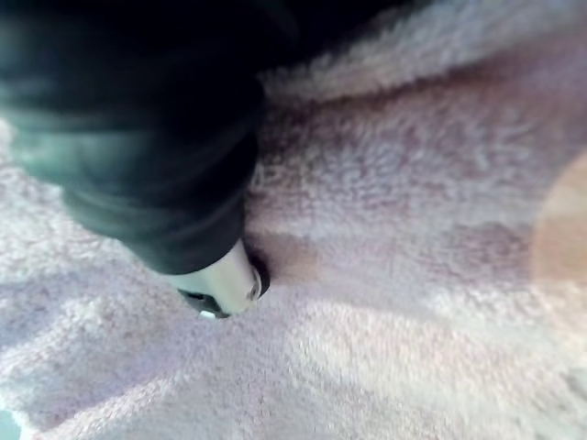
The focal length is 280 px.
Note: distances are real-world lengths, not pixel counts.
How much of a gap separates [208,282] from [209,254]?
10mm

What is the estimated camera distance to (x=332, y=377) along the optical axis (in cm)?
11.8

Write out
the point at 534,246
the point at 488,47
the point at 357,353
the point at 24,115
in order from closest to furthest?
the point at 24,115 < the point at 488,47 < the point at 534,246 < the point at 357,353

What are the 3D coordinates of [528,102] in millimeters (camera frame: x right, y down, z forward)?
(67, -35, 75)

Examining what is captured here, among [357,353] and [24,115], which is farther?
[357,353]

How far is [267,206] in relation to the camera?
3.83 inches

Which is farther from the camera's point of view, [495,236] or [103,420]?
[103,420]

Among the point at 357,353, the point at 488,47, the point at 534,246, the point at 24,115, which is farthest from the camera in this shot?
the point at 357,353

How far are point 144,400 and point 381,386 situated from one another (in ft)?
0.331

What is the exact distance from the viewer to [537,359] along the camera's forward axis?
105 millimetres

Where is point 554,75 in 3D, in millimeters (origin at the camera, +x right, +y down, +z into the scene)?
(71, -41, 71)

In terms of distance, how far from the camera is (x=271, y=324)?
4.54 inches

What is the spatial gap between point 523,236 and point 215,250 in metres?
0.100

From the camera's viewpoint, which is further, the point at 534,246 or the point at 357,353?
the point at 357,353

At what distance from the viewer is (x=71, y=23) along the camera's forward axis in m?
0.035

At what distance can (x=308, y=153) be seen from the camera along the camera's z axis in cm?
9.0

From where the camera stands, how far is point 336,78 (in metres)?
0.078

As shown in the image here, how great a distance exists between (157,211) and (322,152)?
5.3 cm

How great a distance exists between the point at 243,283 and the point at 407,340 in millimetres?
68

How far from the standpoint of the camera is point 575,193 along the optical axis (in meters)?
0.080

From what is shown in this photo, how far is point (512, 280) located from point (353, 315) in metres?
0.057

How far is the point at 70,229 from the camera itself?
0.097m

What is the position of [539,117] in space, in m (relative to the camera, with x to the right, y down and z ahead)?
(0.070, -0.031, 0.075)
